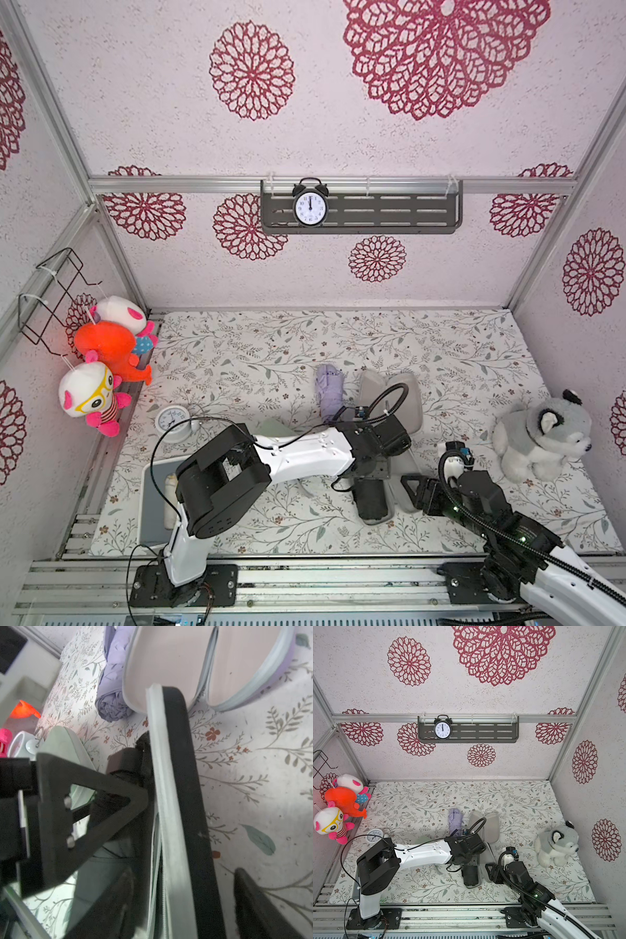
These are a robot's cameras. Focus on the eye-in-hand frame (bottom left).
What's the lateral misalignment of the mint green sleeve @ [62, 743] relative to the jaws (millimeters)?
196 left
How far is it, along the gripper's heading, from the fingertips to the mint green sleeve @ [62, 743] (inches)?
8.3
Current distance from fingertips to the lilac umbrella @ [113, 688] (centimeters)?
22.7
